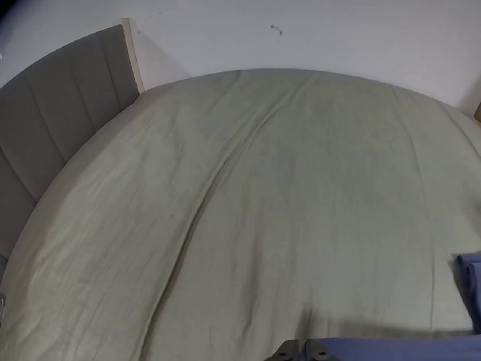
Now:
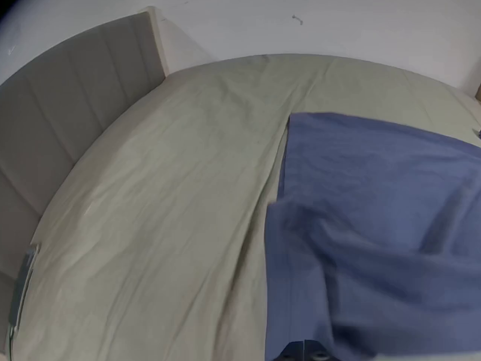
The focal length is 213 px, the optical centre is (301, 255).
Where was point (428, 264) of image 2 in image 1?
out of view
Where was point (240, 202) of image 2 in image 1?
[136, 312]
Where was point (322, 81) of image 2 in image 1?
[287, 104]
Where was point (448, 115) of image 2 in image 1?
[442, 144]
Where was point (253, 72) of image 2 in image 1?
[215, 93]
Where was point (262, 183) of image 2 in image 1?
[160, 285]
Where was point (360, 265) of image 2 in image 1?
out of view
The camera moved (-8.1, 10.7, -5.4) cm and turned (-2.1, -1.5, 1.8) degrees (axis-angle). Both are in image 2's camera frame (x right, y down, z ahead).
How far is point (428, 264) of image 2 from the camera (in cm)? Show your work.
In image 1: out of view, so can't triangulate
Depth by eye ≈ 16.9 cm
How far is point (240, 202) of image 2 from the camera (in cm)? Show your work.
In image 1: (136, 312)
Lens distortion: too large to triangulate
Depth by eye ≈ 21.2 cm
